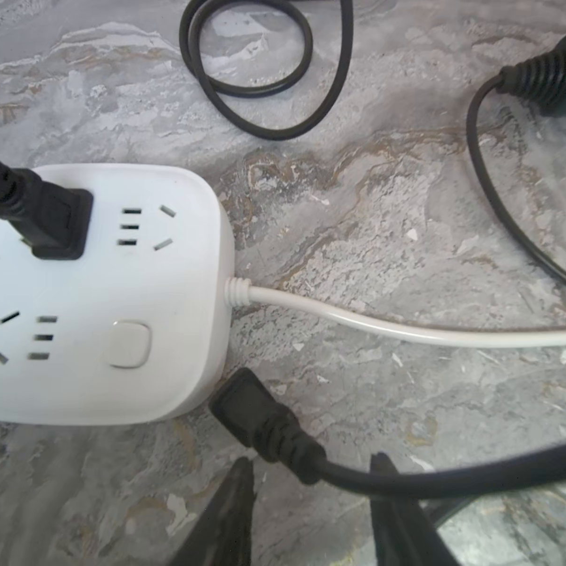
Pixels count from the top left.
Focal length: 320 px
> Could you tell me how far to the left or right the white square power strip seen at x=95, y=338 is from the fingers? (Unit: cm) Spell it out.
left eight centimetres
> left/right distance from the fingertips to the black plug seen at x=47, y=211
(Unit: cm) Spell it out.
left nine centimetres
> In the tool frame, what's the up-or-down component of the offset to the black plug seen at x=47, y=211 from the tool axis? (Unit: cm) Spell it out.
up six centimetres
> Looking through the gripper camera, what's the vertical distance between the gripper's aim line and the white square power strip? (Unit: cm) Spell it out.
up two centimetres
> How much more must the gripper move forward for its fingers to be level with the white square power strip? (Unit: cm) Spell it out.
three centimetres
